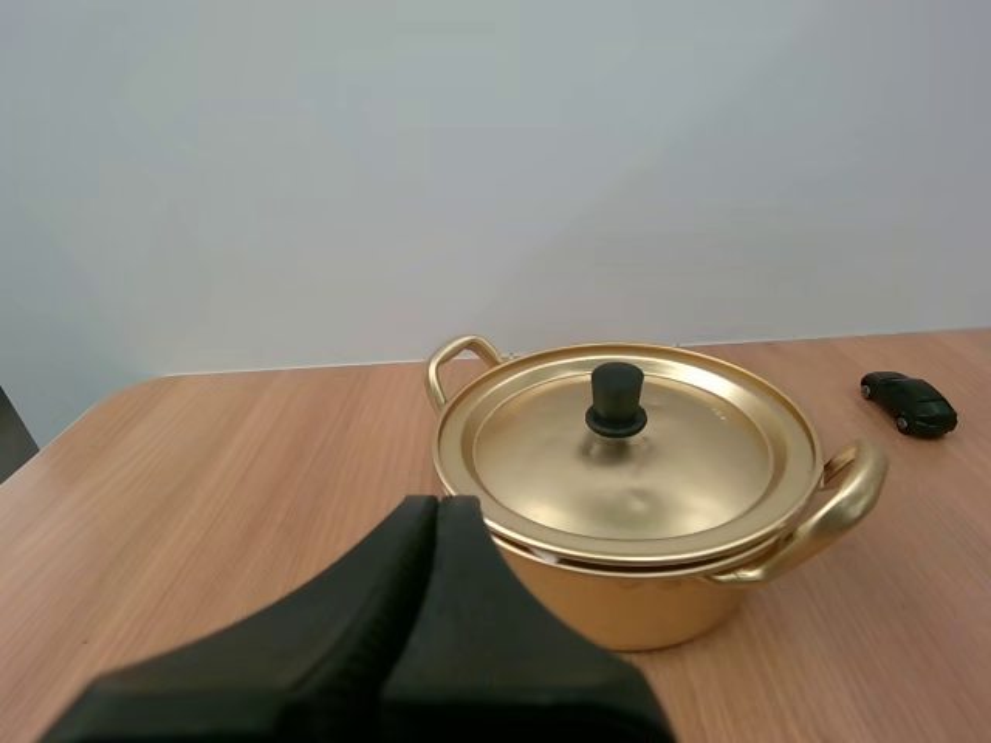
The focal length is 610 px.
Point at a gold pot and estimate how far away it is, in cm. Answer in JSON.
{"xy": [649, 595], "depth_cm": 22.0}
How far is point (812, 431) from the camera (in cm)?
25.9
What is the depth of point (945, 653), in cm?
24.2
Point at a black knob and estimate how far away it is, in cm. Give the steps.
Pixel: (617, 400)
Edges: (616, 362), (616, 437)
Apparent span = 437 - 362 = 75 px
Real span ≈ 3.2 cm
Depth = focal length * real span / apparent span = 610 * 3.2 / 75 = 26.0 cm
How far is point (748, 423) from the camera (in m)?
0.28
